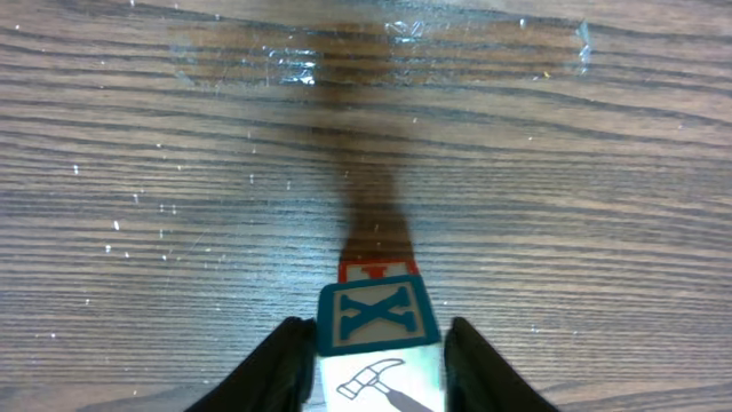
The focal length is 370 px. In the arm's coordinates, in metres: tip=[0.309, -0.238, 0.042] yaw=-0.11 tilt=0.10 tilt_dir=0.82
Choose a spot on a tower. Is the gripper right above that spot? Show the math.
Tower: at (378, 315)
Where the gripper would land: (363, 338)
Offset right in the picture ≈ 0.005 m
Offset up in the picture ≈ 0.005 m
Picture right, in the arm's axes = (cos(yaw), sin(yaw)) = (cos(-0.11), sin(-0.11)) = (0.994, -0.110)
Picture up, in the arm's axes = (-sin(yaw), cos(yaw)) = (0.110, 0.994)
Move = offset right × picture right + offset up × picture up = 0.005 × (0.994, -0.110) + 0.005 × (0.110, 0.994) = (0.006, 0.004) m
New position = tip + move = (0.309, -0.238) + (0.006, 0.004) = (0.315, -0.234) m
Length of the move = √(0.006² + 0.004²) = 0.007 m
Lined up (within 0.02 m)? 0.007 < 0.02, so yes
